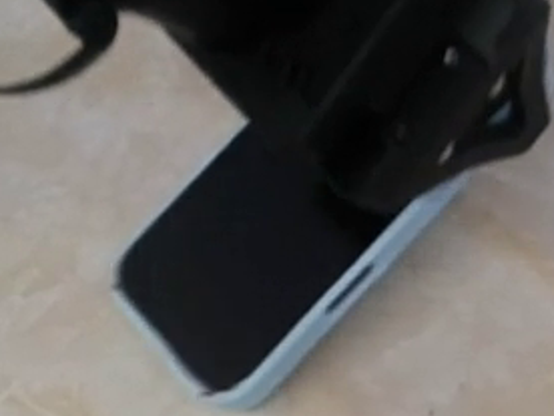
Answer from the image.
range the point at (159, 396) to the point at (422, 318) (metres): 0.086
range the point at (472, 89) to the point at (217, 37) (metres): 0.061
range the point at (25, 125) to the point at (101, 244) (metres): 0.072
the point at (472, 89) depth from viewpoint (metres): 0.233
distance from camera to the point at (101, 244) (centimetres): 35.7
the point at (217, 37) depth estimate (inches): 9.4
